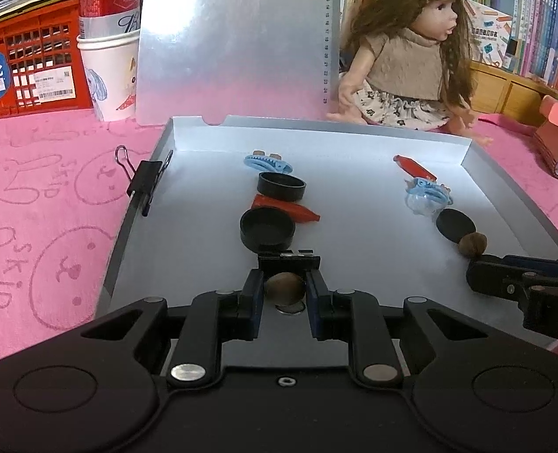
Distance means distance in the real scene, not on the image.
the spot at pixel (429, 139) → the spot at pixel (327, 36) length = 6.4 inches
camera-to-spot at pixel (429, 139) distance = 11.6 inches
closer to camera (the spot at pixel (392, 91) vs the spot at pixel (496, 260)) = The spot at pixel (496, 260)
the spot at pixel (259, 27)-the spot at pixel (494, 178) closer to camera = The spot at pixel (494, 178)
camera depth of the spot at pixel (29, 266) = 6.6 inches
